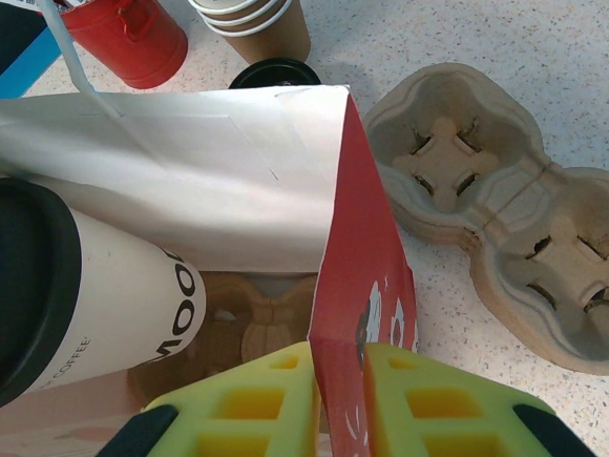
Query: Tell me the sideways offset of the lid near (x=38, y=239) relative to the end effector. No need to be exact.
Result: left 11 cm
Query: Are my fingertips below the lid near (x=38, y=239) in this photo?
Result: yes
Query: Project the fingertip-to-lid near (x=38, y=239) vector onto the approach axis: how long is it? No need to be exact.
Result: about 6 cm
